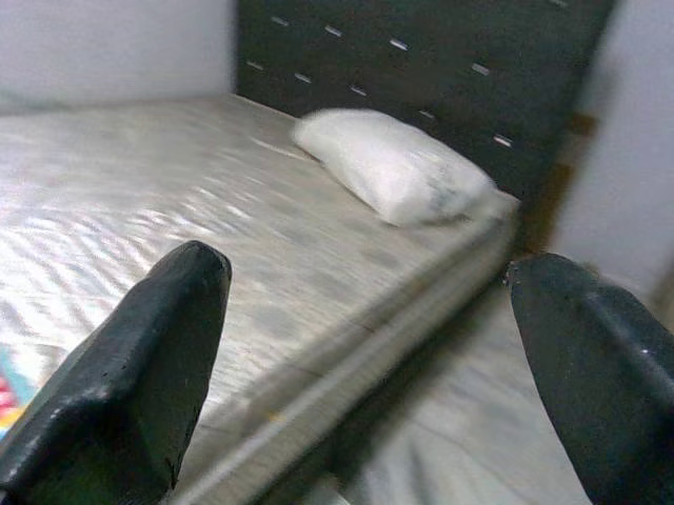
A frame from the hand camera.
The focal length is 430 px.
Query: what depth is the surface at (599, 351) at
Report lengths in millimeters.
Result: 70 millimetres.
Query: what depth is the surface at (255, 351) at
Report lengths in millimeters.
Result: 601 millimetres.
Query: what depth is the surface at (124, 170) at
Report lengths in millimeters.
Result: 1041 millimetres.
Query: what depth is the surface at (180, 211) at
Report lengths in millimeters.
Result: 904 millimetres.
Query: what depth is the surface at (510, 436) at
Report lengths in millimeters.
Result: 944 millimetres.
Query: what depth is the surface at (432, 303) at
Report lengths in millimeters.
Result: 900 millimetres.
